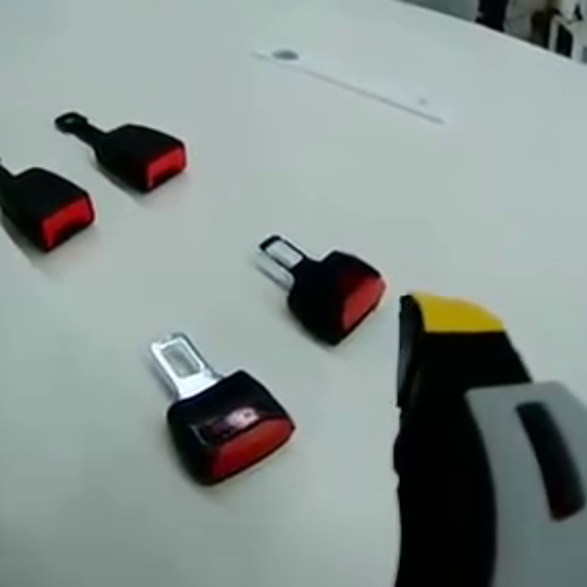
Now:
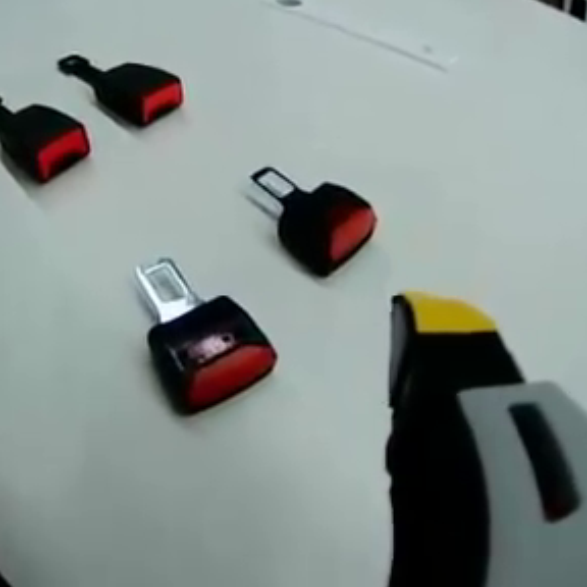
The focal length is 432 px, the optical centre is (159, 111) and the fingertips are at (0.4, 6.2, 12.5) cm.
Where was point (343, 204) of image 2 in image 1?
[352, 273]
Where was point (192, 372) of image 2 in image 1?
[215, 447]
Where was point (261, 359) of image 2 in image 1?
[281, 431]
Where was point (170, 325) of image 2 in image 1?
[189, 401]
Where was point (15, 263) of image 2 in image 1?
[23, 335]
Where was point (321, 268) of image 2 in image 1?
[331, 337]
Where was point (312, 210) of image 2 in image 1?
[323, 280]
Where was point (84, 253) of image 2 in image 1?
[94, 326]
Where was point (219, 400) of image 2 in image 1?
[238, 470]
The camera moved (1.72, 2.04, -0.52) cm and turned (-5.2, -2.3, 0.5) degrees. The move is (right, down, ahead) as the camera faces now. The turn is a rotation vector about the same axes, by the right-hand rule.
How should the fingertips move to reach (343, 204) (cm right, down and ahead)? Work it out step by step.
Match in image 1: (352, 273)
Lens distortion: too large to triangulate
Depth ≈ 23.5 cm
Right of the camera ≈ 10.9 cm
Down from the camera ≈ 5.6 cm
From the fingertips = (right, down, depth) - fingertips = (10.9, 5.6, 23.5) - (0.4, 6.2, 12.5) = (10.5, -0.6, 11.0) cm
Between the fingers? no
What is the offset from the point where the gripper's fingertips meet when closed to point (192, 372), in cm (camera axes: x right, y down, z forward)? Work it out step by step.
Match in image 1: (215, 447)
Lens distortion: too large to triangulate
Depth ≈ 16.0 cm
Right of the camera ≈ 1.4 cm
Down from the camera ≈ 11.2 cm
From the fingertips = (right, down, depth) - fingertips = (1.4, 11.2, 16.0) - (0.4, 6.2, 12.5) = (1.0, 5.0, 3.5) cm
Between the fingers? no
